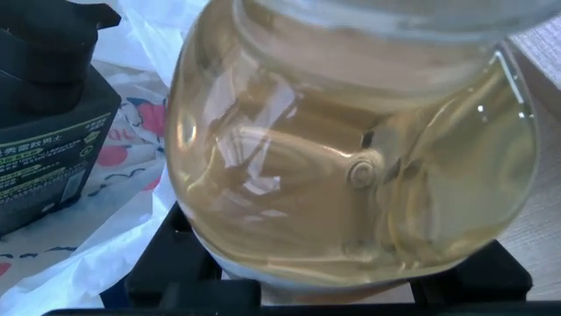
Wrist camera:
Operator: Let me know the depth of pixel (138, 30).
A. 18.3 centimetres B. 26.9 centimetres C. 12.5 centimetres
Robot: B
Operator: What's the depth of pixel (8, 86) in this frame?
A. 14.6 centimetres B. 9.9 centimetres
Robot: B
Operator: How far would I have to move to get from pixel (8, 86) to pixel (95, 190) in a straight line?
A. 11.0 centimetres B. 7.7 centimetres
Robot: A
Operator: So how much further back is pixel (95, 190) than pixel (113, 273), then?
A. 4.5 centimetres B. 8.5 centimetres
Robot: B
Operator: Can you see whether pixel (9, 148) or pixel (56, 155) is farther from the camera?
A. pixel (9, 148) B. pixel (56, 155)
Robot: B
